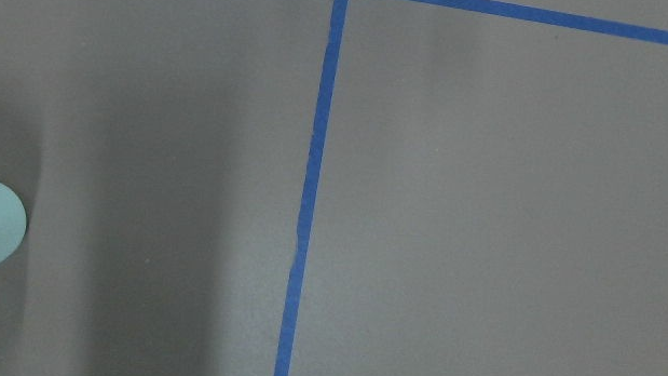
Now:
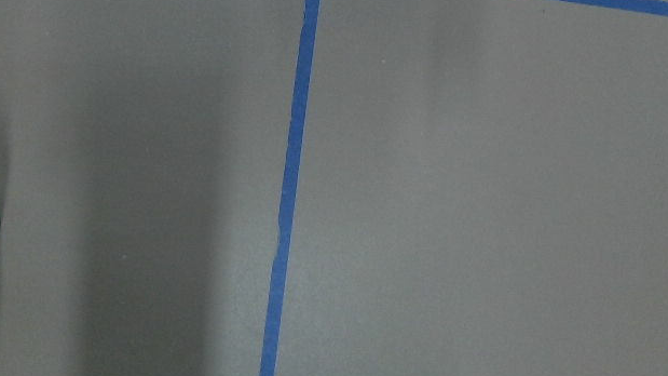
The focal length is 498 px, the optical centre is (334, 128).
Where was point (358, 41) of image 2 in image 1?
[379, 61]
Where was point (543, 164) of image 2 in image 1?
[551, 184]
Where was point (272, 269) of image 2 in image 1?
[289, 277]
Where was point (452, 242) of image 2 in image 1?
[463, 256]
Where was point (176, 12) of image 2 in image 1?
[208, 27]
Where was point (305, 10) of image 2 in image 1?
[330, 29]
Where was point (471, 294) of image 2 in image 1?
[479, 307]
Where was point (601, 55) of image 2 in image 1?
[608, 82]
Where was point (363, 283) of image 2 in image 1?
[376, 293]
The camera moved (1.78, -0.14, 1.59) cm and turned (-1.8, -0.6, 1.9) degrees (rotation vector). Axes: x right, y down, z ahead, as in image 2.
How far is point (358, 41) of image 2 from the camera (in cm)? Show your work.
Match in image 1: (379, 61)
Lens distortion: small
With the camera's turn undone = (379, 61) rotated by (1.8, 0.6, -1.9) degrees = (382, 43)
Disparity in x = 382 - 358 = 24 px
Pixels from centre = 382 - 334 = 48 px
Depth = (focal length * move right - pixels from centre * move ahead) / disparity = (498 * 1.78 - 48 * 1.59) / 24 = (886.44 - 76.32) / 24 = 810.12 / 24 = 33.8 cm
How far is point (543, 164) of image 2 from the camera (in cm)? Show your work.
Match in image 1: (551, 184)
Lens distortion: small
With the camera's turn undone = (551, 184) rotated by (1.8, 0.6, -1.9) degrees = (558, 161)
Disparity in x = 558 - 543 = 15 px
Pixels from centre = 558 - 334 = 224 px
Depth = (focal length * move right - pixels from centre * move ahead) / disparity = (498 * 1.78 - 224 * 1.59) / 15 = (886.44 - 356.16) / 15 = 530.28 / 15 = 35.4 cm
